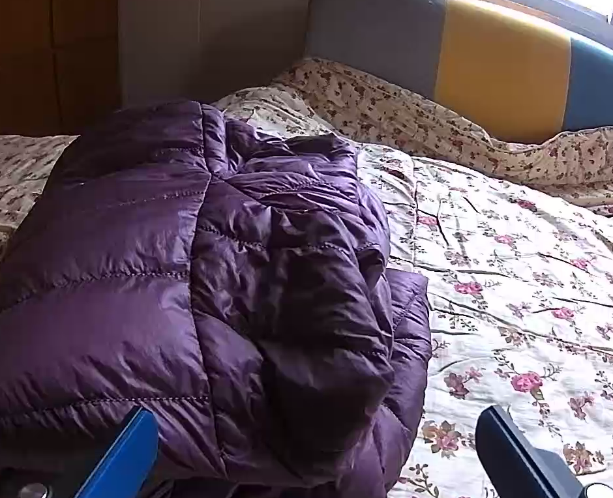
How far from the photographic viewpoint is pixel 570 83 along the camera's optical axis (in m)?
0.88

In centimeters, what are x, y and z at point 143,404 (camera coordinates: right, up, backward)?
(-5.4, -5.0, -11.7)

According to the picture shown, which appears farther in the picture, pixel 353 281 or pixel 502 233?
pixel 502 233

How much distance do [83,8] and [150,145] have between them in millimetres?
1518

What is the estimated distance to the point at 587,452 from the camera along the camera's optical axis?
7.51 inches

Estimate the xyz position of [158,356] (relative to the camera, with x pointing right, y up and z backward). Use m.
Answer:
(-0.052, -0.036, -0.130)

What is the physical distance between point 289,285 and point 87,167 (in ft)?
0.65

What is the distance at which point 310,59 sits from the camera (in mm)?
1031

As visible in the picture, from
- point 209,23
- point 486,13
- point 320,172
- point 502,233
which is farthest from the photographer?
point 209,23

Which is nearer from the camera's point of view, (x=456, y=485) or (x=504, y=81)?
(x=456, y=485)

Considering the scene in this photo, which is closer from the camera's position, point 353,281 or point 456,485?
point 353,281

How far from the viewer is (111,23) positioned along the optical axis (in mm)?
1391

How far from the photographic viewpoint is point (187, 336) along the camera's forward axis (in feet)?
0.46

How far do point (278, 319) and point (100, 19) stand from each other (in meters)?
1.76

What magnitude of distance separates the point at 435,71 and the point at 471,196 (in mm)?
637

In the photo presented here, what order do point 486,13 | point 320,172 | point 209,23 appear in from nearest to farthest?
1. point 320,172
2. point 486,13
3. point 209,23

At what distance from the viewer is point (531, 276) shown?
0.36 meters

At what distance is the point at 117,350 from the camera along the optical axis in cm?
12.5

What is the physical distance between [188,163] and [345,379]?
18.4cm

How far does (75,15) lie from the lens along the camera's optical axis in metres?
1.18

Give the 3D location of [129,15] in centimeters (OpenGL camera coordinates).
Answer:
(-75.3, 103.8, -140.4)

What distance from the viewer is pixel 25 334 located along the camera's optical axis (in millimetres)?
124

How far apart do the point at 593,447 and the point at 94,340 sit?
294 mm
